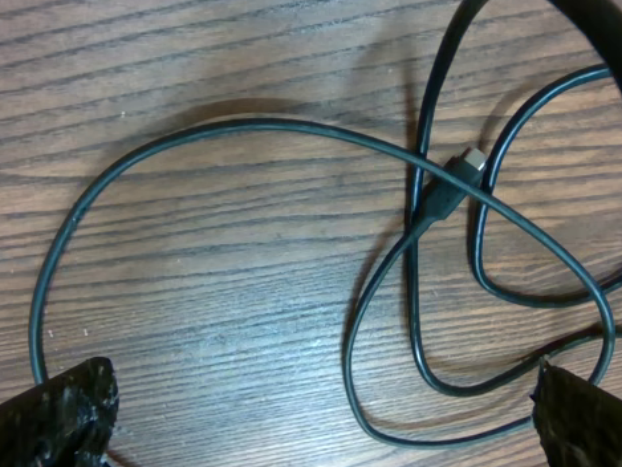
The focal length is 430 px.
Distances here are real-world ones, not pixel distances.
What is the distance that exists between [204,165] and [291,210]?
36 mm

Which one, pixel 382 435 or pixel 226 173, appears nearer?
pixel 226 173

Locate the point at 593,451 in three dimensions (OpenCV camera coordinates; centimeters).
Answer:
(5.1, 3.9, 7.4)

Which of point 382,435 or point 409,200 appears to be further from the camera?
point 382,435

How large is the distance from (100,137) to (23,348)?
0.09 metres

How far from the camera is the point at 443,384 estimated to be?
20.1 cm

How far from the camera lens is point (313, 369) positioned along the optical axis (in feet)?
0.64

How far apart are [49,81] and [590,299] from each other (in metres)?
0.24

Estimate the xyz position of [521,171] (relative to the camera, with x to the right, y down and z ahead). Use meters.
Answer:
(0.086, -0.025, 0.171)

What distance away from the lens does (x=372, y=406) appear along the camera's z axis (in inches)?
8.16

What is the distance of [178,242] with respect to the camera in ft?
0.55

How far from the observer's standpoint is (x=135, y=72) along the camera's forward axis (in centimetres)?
14.5

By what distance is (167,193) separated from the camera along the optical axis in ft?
0.53

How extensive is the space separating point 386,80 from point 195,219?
3.42 inches

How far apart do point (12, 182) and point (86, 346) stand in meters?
0.07

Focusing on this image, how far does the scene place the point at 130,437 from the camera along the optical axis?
197 millimetres

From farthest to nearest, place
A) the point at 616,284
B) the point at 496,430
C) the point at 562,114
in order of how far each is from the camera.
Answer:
the point at 496,430 → the point at 616,284 → the point at 562,114

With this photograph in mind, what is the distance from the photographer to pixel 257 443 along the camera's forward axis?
0.679ft

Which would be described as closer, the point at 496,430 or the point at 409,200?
the point at 409,200

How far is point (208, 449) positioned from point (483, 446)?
0.14m

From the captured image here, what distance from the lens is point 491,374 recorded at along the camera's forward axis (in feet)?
0.68

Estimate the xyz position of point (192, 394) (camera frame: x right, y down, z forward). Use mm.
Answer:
(-52, 71, 193)

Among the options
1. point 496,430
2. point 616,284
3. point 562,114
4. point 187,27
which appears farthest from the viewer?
point 496,430
